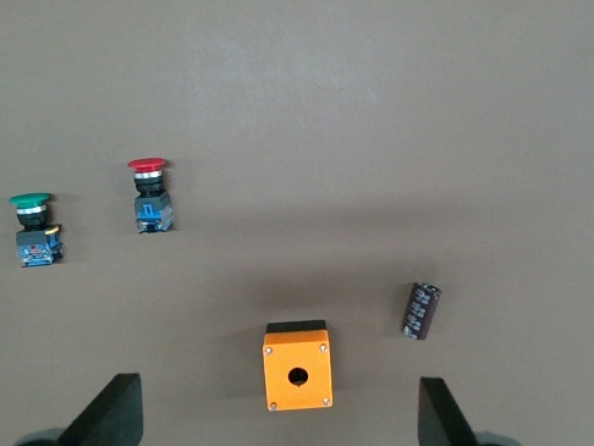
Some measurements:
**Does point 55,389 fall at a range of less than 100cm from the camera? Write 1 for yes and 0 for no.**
1

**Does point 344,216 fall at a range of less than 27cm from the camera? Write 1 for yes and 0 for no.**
0

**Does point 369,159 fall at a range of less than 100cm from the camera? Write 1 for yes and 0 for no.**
1

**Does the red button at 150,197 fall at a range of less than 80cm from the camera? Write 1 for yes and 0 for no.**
1

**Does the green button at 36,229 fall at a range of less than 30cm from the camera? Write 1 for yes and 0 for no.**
0

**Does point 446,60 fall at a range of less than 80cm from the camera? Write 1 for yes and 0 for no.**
1

